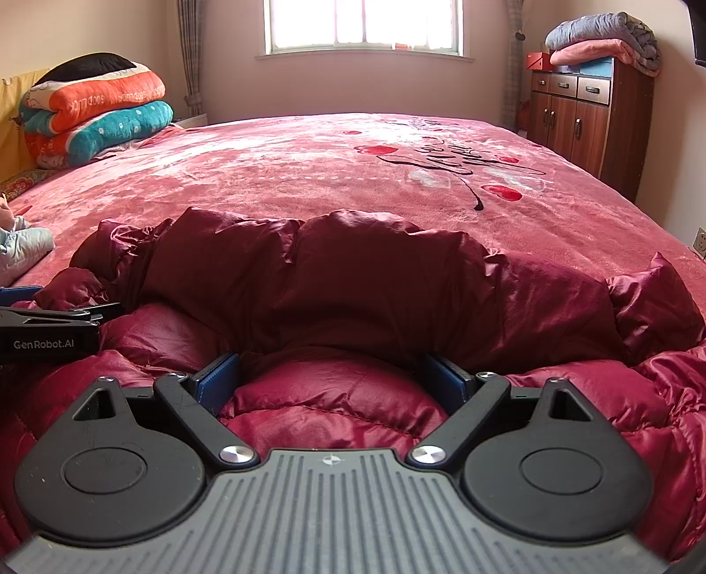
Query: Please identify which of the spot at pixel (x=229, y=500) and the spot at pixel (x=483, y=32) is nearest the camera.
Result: The spot at pixel (x=229, y=500)
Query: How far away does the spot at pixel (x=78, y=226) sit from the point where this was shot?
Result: 14.2 in
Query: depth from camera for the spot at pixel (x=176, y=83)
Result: 67.3 in
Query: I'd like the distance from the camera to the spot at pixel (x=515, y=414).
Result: 2.9 in
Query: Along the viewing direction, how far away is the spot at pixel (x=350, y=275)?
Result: 5.8 in
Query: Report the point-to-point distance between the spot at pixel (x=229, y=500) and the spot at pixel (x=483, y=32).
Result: 94.2 in
